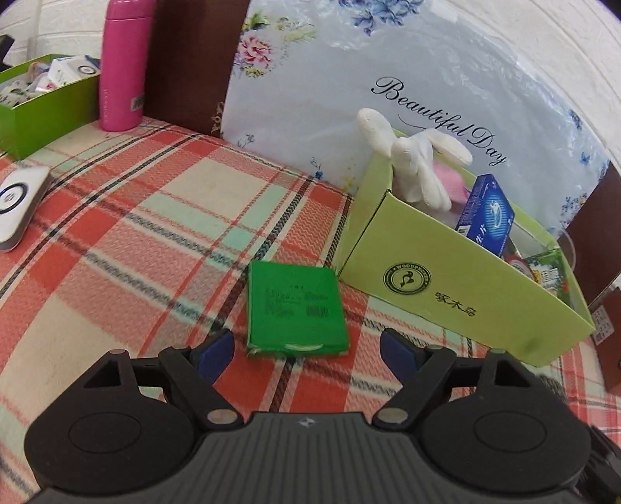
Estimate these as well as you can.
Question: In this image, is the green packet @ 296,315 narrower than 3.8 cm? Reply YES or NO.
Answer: NO

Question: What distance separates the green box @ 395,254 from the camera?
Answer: 19 cm

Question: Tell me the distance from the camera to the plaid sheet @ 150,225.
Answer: 20 cm

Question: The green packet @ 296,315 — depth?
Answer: 17 cm

